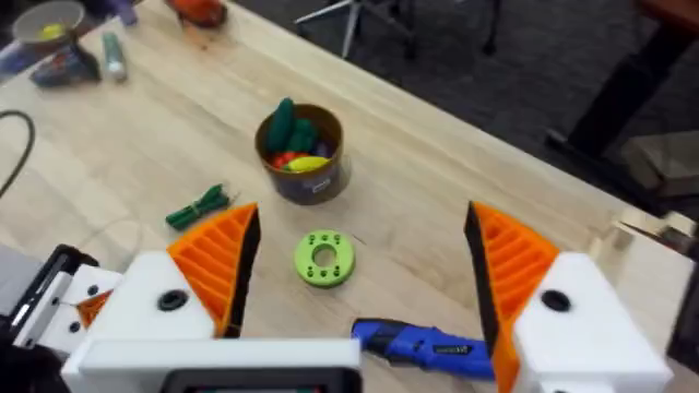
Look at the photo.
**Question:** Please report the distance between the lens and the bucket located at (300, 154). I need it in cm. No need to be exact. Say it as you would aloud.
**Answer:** Sixty-five centimetres

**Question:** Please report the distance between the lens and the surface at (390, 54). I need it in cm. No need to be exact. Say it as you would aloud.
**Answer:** Two hundred twenty-four centimetres

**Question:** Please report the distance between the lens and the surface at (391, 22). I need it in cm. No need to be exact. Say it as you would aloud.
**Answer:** Two hundred twenty-two centimetres

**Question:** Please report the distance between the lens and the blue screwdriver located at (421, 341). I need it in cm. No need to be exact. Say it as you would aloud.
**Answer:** Fifty-one centimetres

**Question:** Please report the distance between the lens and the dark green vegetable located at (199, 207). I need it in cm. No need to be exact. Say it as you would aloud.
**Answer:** Sixty-four centimetres

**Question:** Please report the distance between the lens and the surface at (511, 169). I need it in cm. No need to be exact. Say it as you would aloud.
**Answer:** Seventy centimetres

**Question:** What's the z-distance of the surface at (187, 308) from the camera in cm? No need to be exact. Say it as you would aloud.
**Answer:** Twelve centimetres

